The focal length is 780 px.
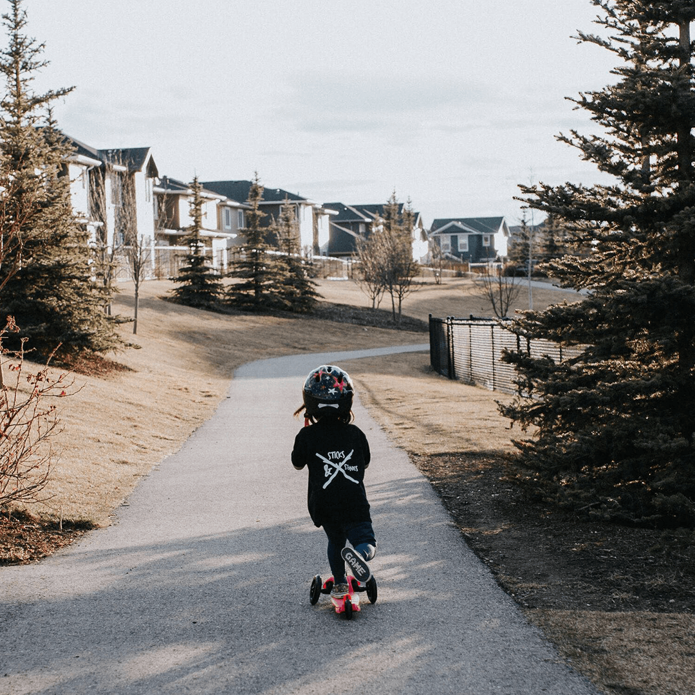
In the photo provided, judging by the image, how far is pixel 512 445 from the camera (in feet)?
37.6

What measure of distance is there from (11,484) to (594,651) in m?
6.46

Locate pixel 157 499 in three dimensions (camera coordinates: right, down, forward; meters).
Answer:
(-2.14, 1.71, 8.77)

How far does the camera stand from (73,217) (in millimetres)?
18984

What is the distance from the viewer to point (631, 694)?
3770mm

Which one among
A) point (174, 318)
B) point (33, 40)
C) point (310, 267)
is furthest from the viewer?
point (310, 267)

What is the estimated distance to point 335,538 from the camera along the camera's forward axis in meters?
5.15

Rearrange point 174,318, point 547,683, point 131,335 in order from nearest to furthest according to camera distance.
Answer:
point 547,683, point 131,335, point 174,318

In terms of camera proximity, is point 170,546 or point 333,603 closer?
point 333,603

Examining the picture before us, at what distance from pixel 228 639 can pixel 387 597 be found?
4.02 feet

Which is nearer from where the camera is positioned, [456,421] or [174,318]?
[456,421]

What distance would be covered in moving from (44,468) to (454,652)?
6.46m

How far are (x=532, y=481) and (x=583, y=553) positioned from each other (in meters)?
1.70

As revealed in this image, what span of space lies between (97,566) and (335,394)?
2.56 m

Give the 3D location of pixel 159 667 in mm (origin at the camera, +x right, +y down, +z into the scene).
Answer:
(-1003, 1707, 4145)

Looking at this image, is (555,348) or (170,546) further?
(555,348)

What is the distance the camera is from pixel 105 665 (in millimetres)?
4195

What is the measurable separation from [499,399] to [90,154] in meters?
35.4

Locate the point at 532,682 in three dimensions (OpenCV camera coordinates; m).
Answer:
(0.93, 1.68, 3.90)

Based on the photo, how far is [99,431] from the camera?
12.5m

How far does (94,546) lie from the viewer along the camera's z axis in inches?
269

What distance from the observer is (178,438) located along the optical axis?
1338cm

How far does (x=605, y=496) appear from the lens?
703cm
